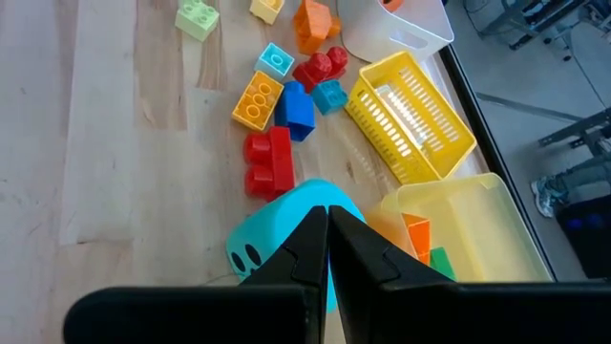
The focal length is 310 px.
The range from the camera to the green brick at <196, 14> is 12 in.
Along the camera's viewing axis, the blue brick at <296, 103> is 12 in out.
